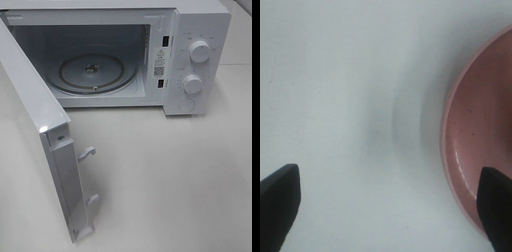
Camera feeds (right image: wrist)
required lateral move for the pink plate at (486,131): right
the pink plate at (486,131) distance to camera: 22.9 cm
